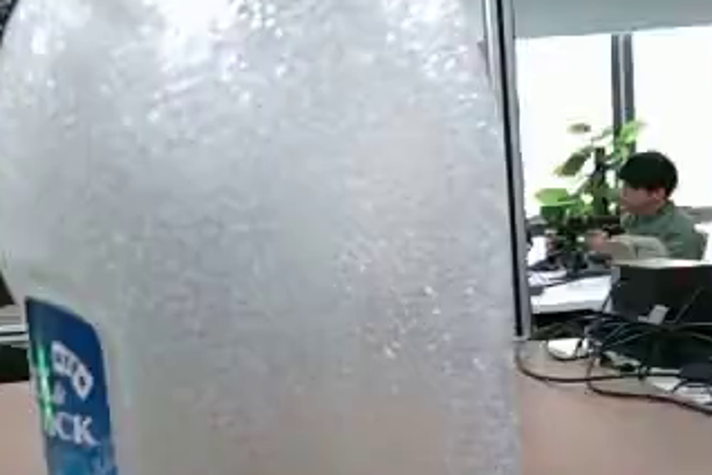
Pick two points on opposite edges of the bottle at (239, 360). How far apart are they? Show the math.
Physical size ≈ 7.1 cm
Endpoints: (33, 373), (511, 345)
Apparent size = √((511 - 33)² + (373 - 345)²) = 479 px
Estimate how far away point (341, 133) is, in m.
0.115
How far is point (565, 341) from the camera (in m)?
1.288
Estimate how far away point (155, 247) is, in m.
0.111
